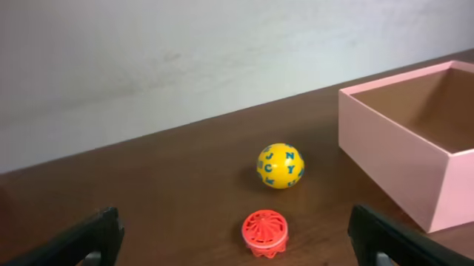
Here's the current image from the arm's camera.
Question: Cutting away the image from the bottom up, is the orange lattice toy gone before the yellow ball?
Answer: yes

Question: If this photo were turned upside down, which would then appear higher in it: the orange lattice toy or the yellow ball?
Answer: the orange lattice toy

